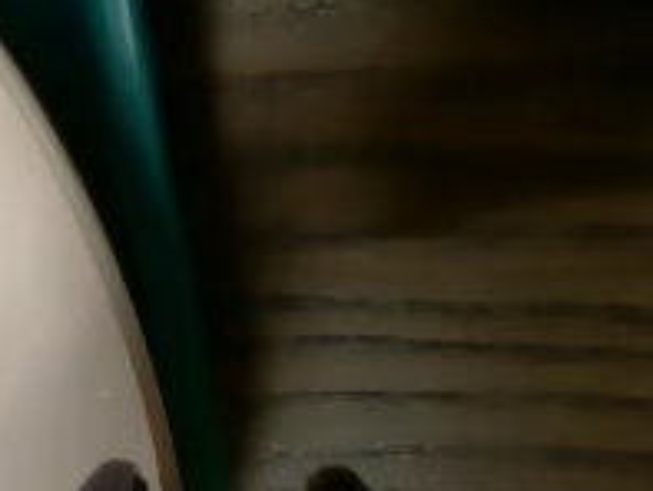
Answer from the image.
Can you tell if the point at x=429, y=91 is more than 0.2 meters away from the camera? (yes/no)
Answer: No
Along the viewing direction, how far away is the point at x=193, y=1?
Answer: I'd say 0.112 meters.
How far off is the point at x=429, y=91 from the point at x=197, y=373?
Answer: Looks like 0.041 meters.
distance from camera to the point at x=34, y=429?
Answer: I'd say 0.116 meters.
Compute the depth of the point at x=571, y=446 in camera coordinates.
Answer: It's 0.129 meters away.
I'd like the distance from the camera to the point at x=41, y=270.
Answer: Around 0.109 meters.
